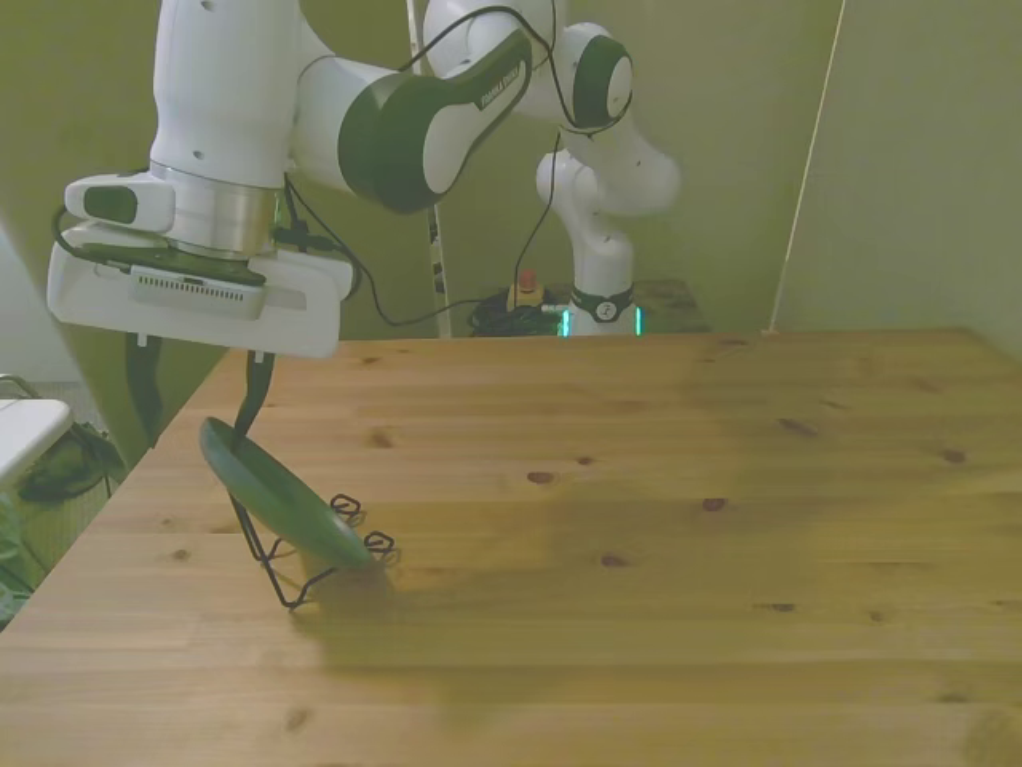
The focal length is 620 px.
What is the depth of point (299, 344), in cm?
48.9
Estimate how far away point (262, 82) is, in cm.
39.8
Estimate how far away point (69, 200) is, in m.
0.400
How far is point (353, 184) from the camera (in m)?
0.460
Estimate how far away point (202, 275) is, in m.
0.453
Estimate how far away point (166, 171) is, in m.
0.404
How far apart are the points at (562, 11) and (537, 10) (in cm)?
5.9
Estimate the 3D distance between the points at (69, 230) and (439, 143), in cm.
25.4
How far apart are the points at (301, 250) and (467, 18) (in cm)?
27.2
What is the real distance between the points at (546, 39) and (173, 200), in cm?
43.1
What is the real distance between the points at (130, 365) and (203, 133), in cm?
18.6
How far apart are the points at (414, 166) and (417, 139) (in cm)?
1.8
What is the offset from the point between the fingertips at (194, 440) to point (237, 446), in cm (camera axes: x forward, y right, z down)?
0.0, 3.6, 0.5
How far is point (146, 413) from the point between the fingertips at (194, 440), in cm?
4.4
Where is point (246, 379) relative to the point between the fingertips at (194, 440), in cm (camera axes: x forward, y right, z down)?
-2.0, 5.2, -5.0
